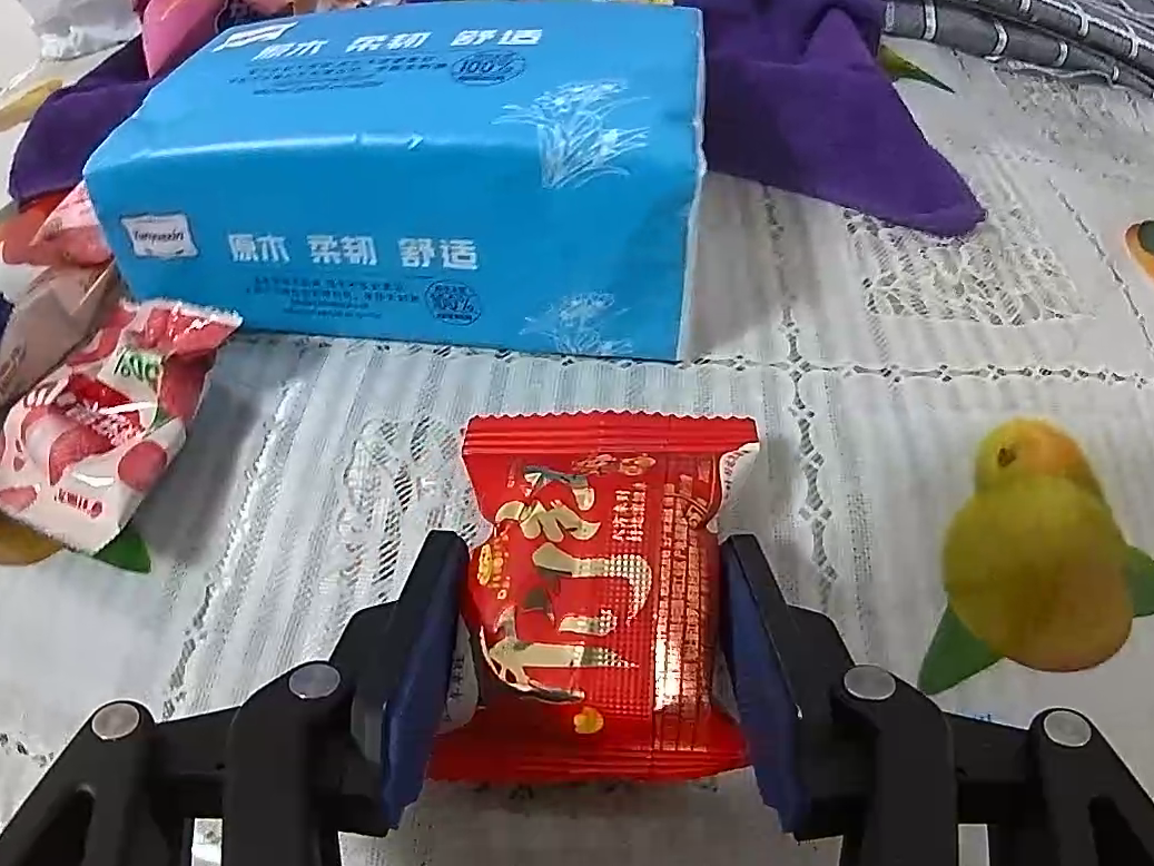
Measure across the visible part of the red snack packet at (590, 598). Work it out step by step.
Physical span ≈ 4.0 cm
Edge pixels: (465, 594), (717, 603)
Apparent span = √((717 - 465)² + (603 - 594)²) = 252 px
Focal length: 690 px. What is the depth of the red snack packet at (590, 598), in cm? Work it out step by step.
Depth = focal length · physical span / apparent span = 690 · 4.0 / 252 = 11.0 cm
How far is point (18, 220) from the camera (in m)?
0.22
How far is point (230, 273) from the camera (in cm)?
15.4
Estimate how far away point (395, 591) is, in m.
0.12
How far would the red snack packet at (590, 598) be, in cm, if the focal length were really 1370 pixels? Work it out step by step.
Depth = focal length · physical span / apparent span = 1370 · 4.0 / 252 = 21.7 cm
